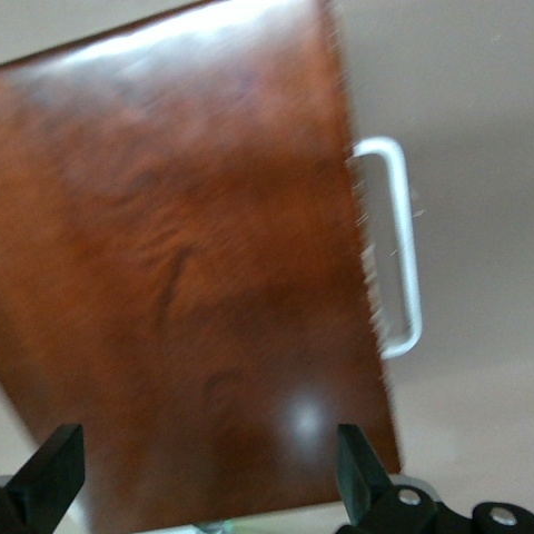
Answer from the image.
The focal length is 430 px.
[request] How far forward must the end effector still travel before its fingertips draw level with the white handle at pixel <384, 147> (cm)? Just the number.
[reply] 27.2
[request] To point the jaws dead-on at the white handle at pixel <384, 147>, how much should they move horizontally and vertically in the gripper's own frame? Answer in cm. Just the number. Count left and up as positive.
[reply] (-15.3, 16.1)
